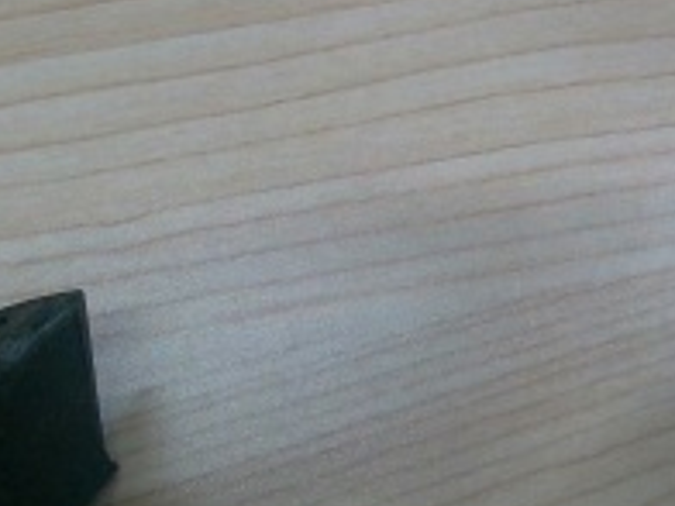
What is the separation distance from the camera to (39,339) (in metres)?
0.077

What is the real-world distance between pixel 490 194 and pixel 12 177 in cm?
7.5

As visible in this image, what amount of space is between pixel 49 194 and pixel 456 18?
2.93 inches

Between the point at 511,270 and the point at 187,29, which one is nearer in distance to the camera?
the point at 511,270

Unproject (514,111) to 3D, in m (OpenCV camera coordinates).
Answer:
(0.029, -0.023, 0.124)

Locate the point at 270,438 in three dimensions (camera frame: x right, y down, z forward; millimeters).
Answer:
(-9, 25, 99)

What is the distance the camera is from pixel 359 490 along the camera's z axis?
0.095 meters

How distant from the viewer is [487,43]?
0.430 feet

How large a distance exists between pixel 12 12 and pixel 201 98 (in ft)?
0.131

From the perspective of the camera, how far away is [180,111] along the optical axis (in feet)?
0.415

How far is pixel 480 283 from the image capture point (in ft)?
0.357

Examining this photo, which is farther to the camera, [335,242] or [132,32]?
[132,32]

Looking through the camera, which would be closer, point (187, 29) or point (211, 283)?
point (211, 283)

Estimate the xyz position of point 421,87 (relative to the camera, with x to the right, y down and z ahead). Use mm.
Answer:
(14, -28, 127)

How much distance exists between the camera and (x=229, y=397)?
4.03 inches

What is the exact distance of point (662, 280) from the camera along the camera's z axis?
107mm

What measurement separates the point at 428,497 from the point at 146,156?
69 mm

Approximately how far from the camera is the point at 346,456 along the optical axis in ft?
0.320

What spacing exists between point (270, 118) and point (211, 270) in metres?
0.029

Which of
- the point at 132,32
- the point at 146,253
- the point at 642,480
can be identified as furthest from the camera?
the point at 132,32

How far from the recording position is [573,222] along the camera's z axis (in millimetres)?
113

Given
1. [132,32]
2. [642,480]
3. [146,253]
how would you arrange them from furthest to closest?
[132,32], [146,253], [642,480]

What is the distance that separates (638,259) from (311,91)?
0.059m
